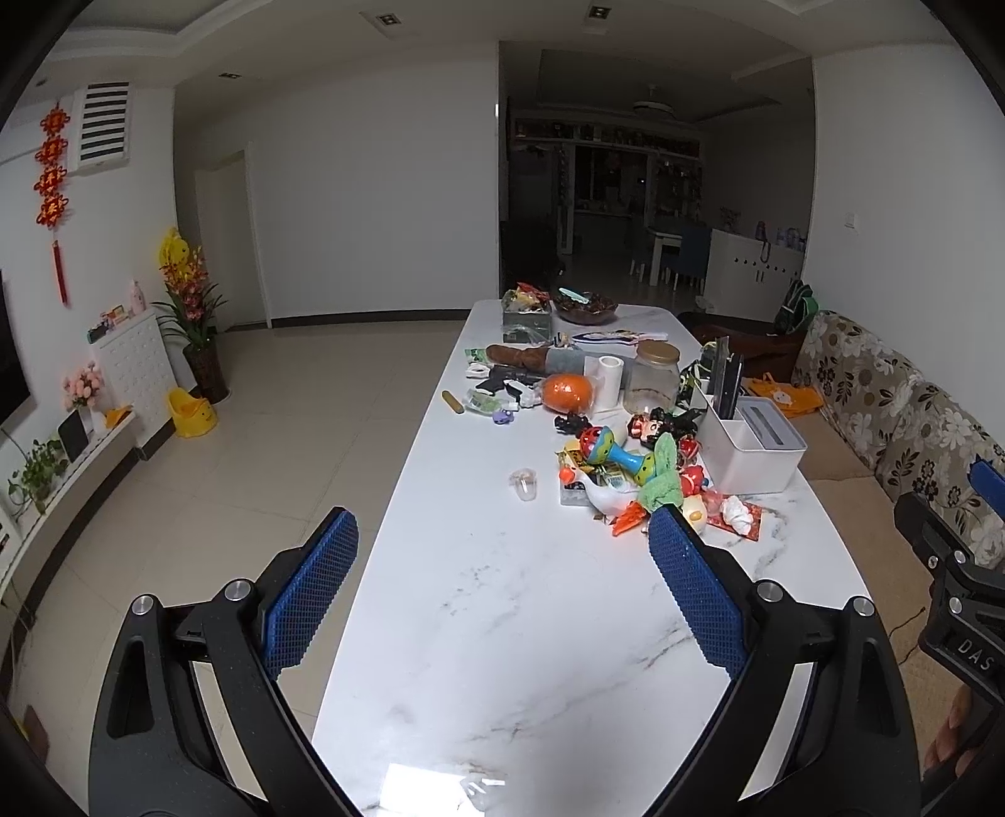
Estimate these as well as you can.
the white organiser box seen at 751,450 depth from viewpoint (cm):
53.1
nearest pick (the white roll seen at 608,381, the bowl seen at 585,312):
white roll
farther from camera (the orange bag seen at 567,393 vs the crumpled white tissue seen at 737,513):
orange bag
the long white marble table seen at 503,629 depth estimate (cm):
41.3
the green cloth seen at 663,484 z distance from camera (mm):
510
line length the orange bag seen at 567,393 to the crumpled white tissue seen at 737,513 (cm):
40.0
